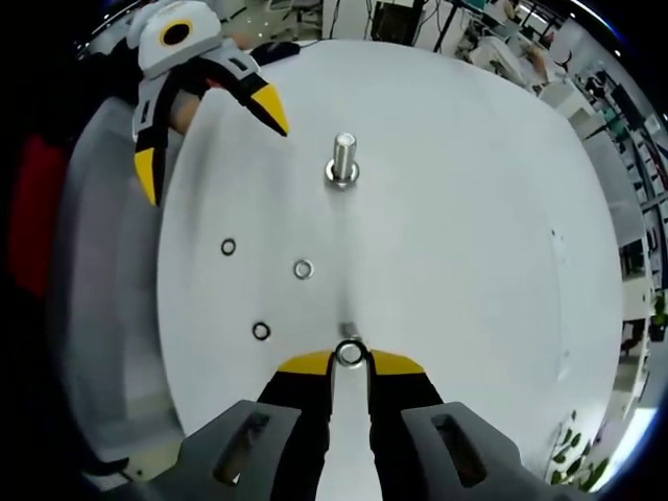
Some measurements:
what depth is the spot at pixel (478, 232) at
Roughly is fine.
23 cm
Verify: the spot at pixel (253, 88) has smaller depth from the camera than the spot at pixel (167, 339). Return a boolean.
true
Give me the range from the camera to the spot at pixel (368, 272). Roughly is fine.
22 cm
